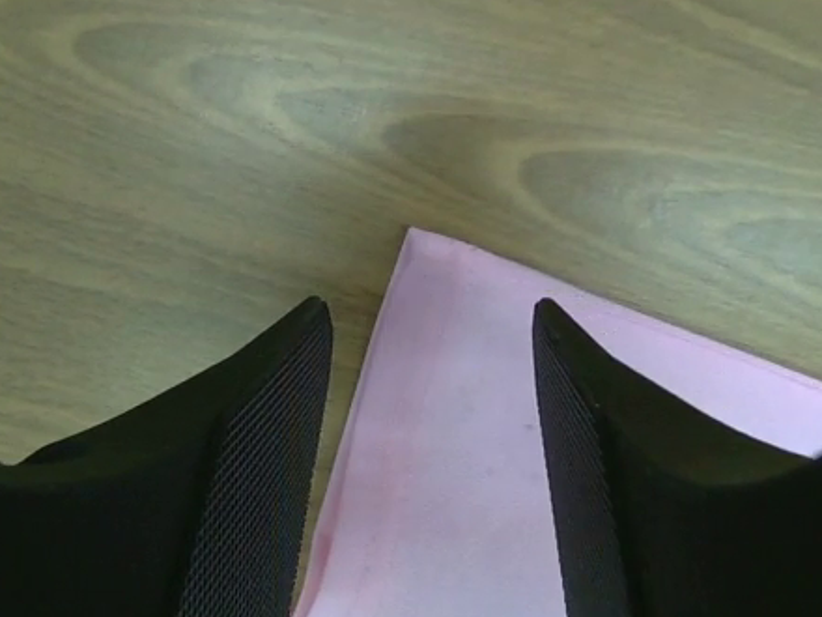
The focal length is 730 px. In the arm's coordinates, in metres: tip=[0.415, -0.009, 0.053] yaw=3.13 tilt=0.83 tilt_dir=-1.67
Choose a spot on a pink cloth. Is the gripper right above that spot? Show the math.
Pink cloth: pixel (436, 559)
Going straight down, the gripper lands at: (421, 290)
Offset right in the image ~ 0.003 m
Offset up in the image ~ -0.072 m
Image right, in the arm's axes = (cos(yaw), sin(yaw)) = (cos(3.13), sin(3.13)) = (-1.000, 0.012)
Image up, in the arm's axes = (-sin(yaw), cos(yaw)) = (-0.012, -1.000)
Move = offset right * image right + offset up * image up = 0.003 * (-1.000, 0.012) + (-0.072) * (-0.012, -1.000) = (-0.002, 0.072) m
Goal = tip + move = (0.415, -0.009) + (-0.002, 0.072) = (0.413, 0.063) m
Length of the move = sqrt((-0.002)**2 + 0.072**2) = 0.072 m
Lined up (within 0.02 m)? 0.072 >= 0.02, so no
